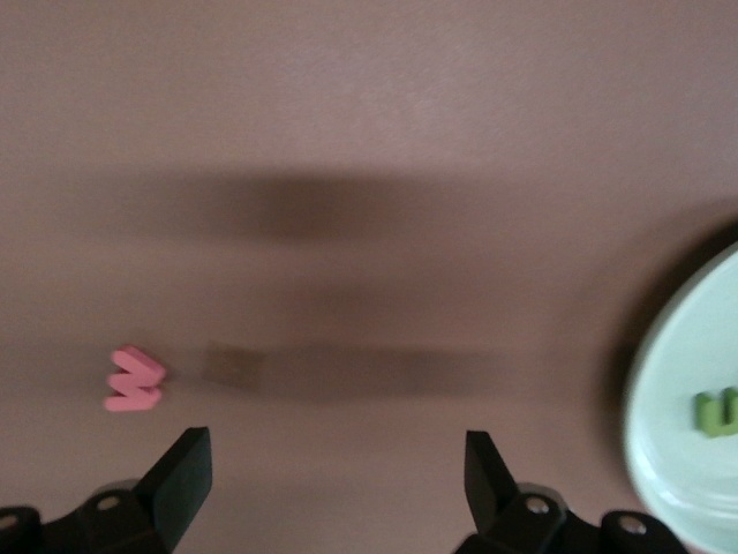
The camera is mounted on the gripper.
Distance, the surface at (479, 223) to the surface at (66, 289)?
I get 0.205 m.
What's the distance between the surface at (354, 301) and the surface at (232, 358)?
Straight line: 0.070 m.
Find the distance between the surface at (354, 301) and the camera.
Around 0.223 m.
